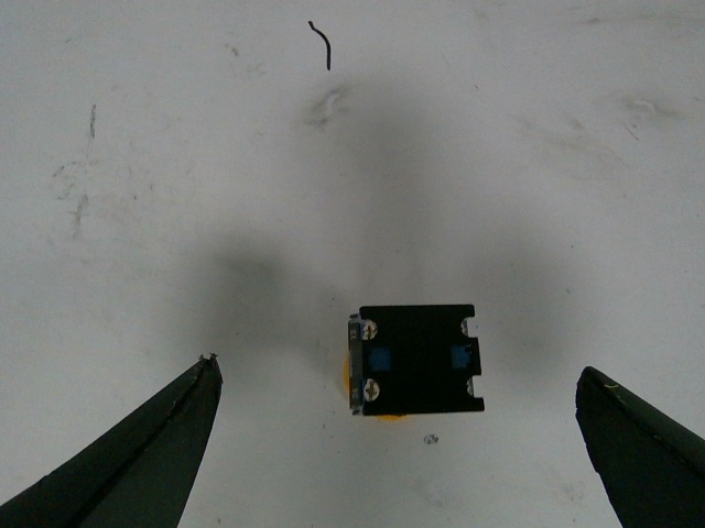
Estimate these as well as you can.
the block forward offset from the fingertips along the approach axis: 1.2 cm
the block offset from gripper (L/R): right by 0.8 cm
